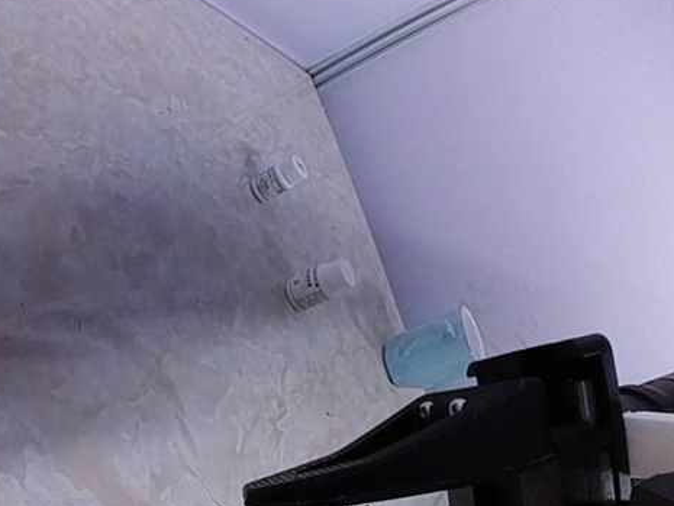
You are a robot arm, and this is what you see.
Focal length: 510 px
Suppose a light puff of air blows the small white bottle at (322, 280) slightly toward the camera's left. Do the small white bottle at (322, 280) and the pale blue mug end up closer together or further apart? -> further apart
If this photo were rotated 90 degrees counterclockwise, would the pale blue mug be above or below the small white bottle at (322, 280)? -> above
